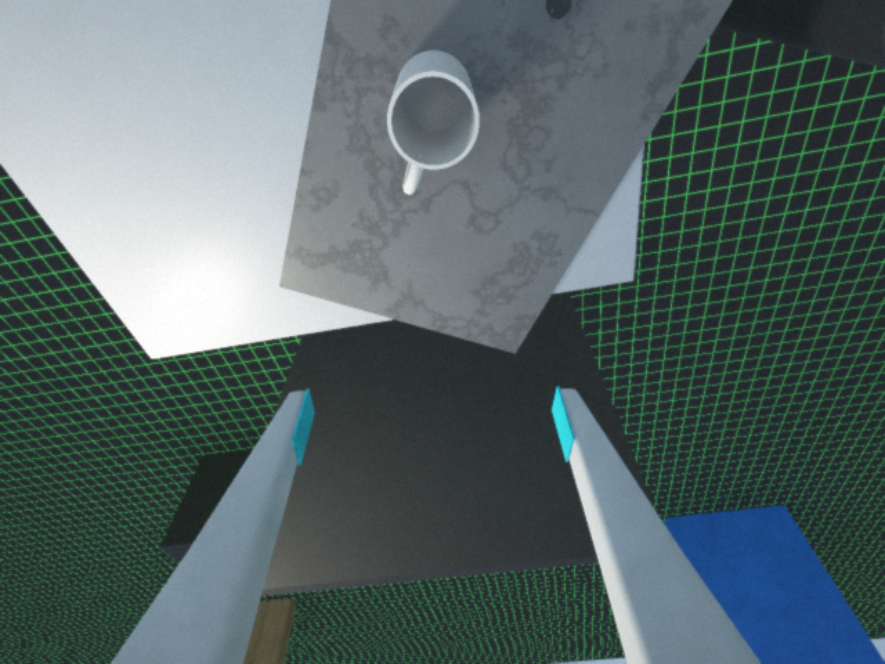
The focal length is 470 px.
[INFO] approach-axis distance from the fingertips to the spot at (490, 324) (cm): 34.4
[INFO] end effector tip to the spot at (376, 151) distance (cm): 34.8
[INFO] lateral move to align with the spot at (602, 143) (cm; use signs: + is left): -15.7
[INFO] TCP lateral offset to the spot at (490, 324) (cm; use signs: + is left): -6.7
[INFO] finger-to-mug gap (cm): 33.9
